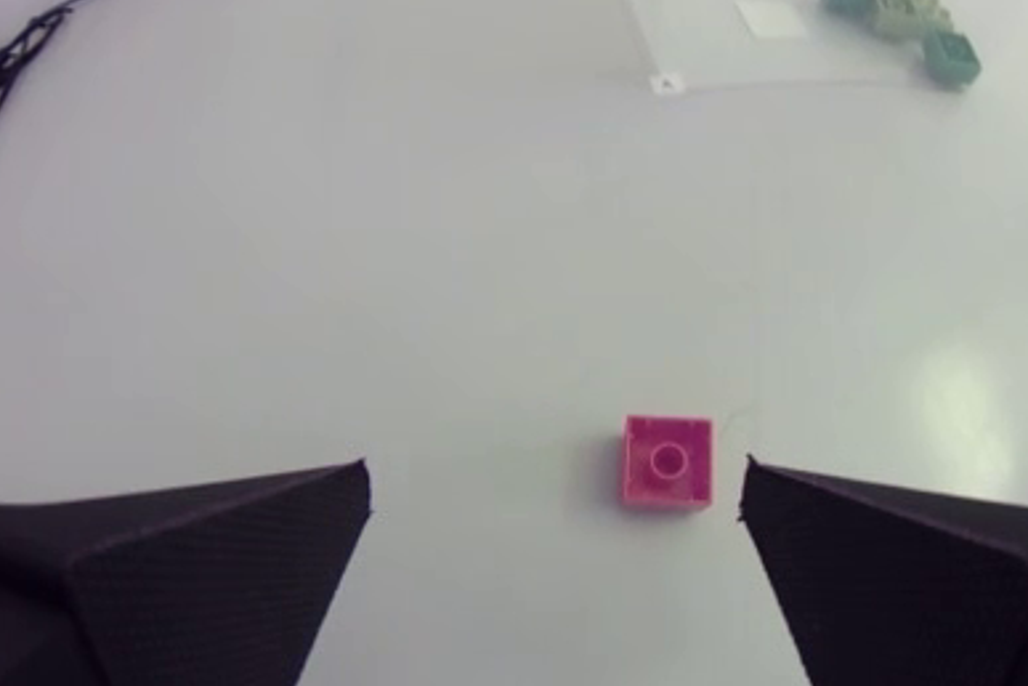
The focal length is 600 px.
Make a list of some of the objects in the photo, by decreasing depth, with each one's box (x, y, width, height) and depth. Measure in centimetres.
- green plastic block: [924, 29, 56, 59]; 29.6 cm
- pink plastic block: [622, 415, 90, 96]; 21.4 cm

